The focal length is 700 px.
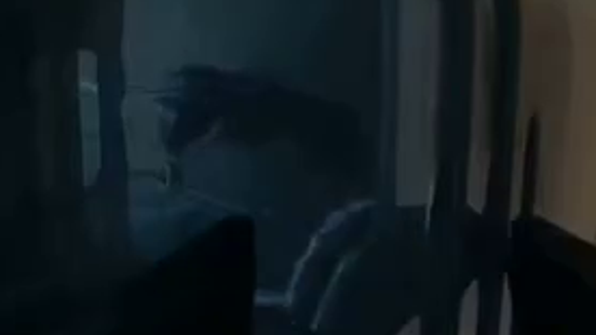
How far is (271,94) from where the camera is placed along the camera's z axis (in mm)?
200

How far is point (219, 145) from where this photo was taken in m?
0.209

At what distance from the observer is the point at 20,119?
22.5 centimetres

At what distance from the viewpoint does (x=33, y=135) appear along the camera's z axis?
22.7 centimetres

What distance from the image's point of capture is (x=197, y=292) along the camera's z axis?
7.8 centimetres

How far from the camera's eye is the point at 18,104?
0.224 metres

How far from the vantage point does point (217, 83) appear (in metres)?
0.204

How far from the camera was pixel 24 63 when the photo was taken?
22.1cm
